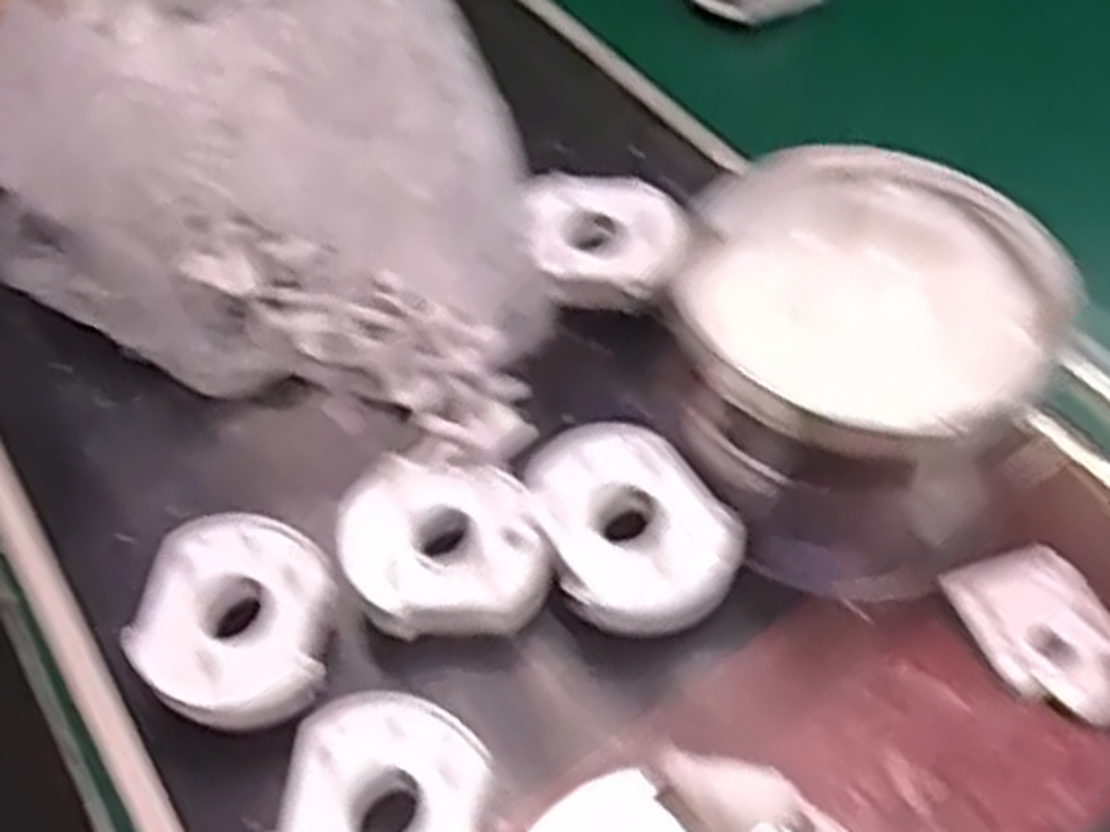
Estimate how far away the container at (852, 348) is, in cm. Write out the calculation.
Edges: (864, 145), (864, 604)
Physical size ≈ 16.8 cm
Apparent size = 604 − 145 = 459 px
Focal length ≈ 1310 px
Depth = focal length × physical size ÷ apparent size = 1310 × 16.8 ÷ 459 = 47.9 cm
